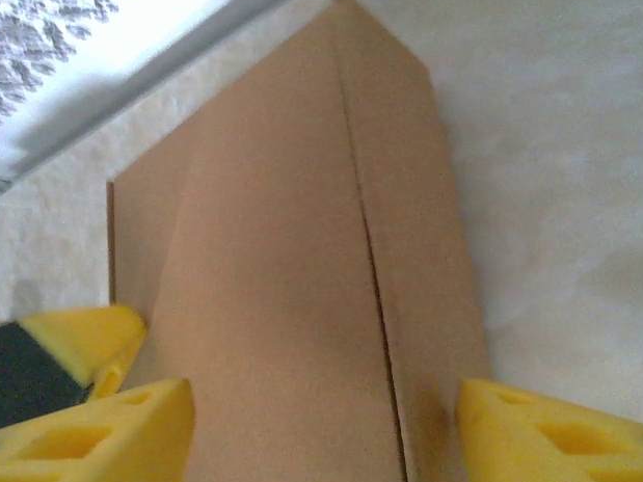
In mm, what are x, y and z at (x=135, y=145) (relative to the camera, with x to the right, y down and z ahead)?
(-133, -68, 291)

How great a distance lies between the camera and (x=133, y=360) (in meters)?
0.157

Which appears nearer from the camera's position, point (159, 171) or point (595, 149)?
point (595, 149)

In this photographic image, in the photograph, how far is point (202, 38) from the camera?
256 millimetres

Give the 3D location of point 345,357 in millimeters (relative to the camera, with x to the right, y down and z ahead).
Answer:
(6, 30, 105)

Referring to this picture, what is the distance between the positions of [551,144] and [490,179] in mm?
21

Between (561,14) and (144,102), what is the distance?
0.845 feet

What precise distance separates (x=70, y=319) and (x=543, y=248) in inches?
6.36

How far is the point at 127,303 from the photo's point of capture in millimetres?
176

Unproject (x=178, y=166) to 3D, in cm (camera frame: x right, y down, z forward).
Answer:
(-5.8, -3.0, 16.6)

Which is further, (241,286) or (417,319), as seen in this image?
(241,286)

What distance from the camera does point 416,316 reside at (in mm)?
102

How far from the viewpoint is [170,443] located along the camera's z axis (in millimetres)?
82

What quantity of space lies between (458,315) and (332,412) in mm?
47

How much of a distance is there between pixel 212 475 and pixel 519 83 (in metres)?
0.167

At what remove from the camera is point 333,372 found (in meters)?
0.107

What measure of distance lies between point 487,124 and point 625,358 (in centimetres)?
8.4

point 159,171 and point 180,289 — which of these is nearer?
point 180,289

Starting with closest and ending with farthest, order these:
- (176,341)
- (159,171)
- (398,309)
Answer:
(398,309), (176,341), (159,171)

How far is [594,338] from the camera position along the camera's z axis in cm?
11.7

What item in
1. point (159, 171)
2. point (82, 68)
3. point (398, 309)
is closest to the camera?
point (398, 309)

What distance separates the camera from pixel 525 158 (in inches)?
5.25

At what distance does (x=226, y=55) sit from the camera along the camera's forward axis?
23.5 cm
